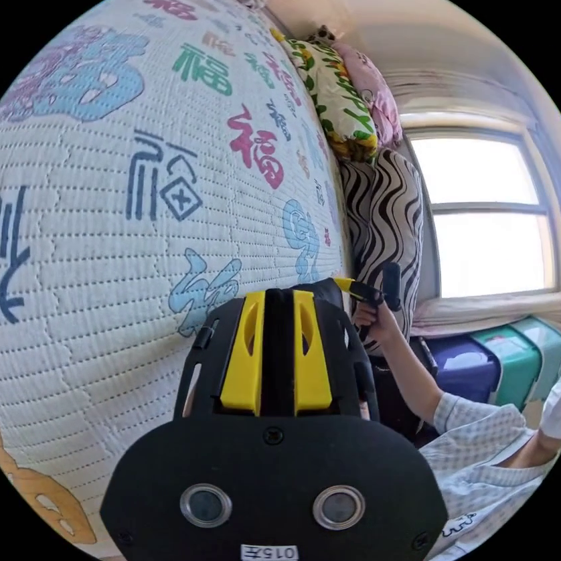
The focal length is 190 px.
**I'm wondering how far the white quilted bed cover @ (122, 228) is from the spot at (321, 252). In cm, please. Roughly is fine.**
The segment joining the spot at (321, 252) and the white quilted bed cover @ (122, 228) has a length of 42 cm.

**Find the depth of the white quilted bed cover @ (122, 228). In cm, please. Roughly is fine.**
Relative to the camera, the white quilted bed cover @ (122, 228) sits at a depth of 10 cm.

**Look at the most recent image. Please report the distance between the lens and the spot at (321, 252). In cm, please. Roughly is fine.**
The z-distance from the camera to the spot at (321, 252) is 46 cm.

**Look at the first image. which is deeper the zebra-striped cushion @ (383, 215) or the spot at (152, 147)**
Seen from the camera, of the zebra-striped cushion @ (383, 215) and the spot at (152, 147) the further one is the zebra-striped cushion @ (383, 215).

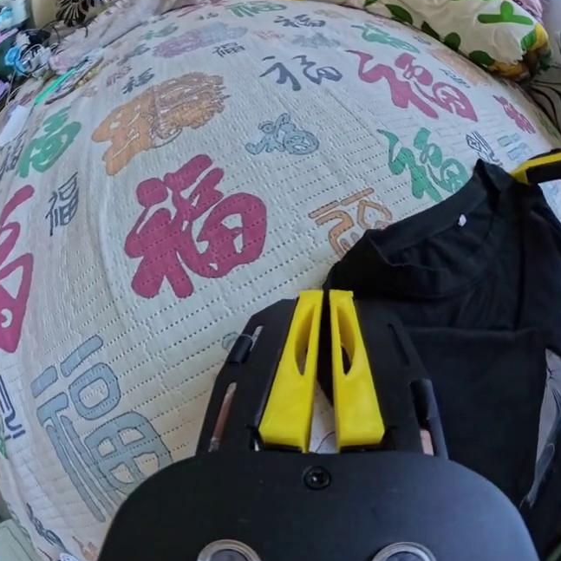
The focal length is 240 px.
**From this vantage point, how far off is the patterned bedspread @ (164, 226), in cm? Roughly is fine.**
The camera is separated from the patterned bedspread @ (164, 226) by 23 cm.

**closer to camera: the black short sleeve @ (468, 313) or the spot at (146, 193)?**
Of the two, the black short sleeve @ (468, 313) and the spot at (146, 193), the one nearest the camera is the black short sleeve @ (468, 313).

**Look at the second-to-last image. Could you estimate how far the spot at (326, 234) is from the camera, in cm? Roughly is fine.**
The z-distance from the camera to the spot at (326, 234) is 52 cm.

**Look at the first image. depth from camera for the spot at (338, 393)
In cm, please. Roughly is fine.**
The distance between the lens and the spot at (338, 393) is 6 cm.

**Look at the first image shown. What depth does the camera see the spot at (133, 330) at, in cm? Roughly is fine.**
The camera depth at the spot at (133, 330) is 10 cm.

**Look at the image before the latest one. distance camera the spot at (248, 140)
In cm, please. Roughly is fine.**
The estimated depth of the spot at (248, 140) from the camera is 23 cm.

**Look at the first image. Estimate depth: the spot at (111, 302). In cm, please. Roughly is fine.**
The spot at (111, 302) lies at roughly 9 cm from the camera.

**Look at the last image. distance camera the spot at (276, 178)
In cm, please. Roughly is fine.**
The range from the camera to the spot at (276, 178) is 24 cm.

